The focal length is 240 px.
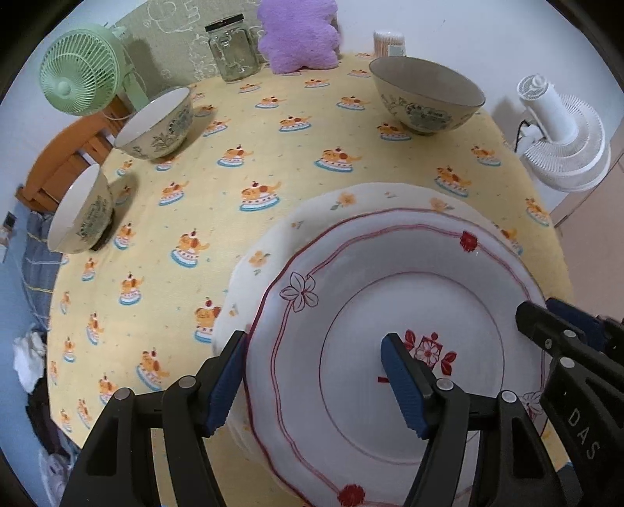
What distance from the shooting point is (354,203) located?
0.140 metres

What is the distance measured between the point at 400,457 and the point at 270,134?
31.1cm

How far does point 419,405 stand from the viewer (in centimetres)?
6.4

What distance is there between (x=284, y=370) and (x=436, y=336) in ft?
0.272

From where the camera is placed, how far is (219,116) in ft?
0.914

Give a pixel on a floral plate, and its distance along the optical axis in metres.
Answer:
(351, 202), 0.142 metres

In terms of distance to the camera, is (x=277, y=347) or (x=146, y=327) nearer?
(x=277, y=347)

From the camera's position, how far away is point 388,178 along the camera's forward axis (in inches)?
7.85

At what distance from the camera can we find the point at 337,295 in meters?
0.120

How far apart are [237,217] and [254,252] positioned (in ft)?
0.264

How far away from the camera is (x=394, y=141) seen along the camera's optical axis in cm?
21.7

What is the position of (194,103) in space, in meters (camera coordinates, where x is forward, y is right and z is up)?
(0.317, -0.221, 0.310)

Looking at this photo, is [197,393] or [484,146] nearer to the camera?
[197,393]

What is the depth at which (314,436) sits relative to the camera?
9.2 centimetres

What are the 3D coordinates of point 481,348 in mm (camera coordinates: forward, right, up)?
(109, 97, -44)

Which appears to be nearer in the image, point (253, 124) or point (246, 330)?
point (246, 330)

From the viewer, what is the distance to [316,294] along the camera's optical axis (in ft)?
0.382

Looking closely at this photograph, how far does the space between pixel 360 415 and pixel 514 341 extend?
0.101m
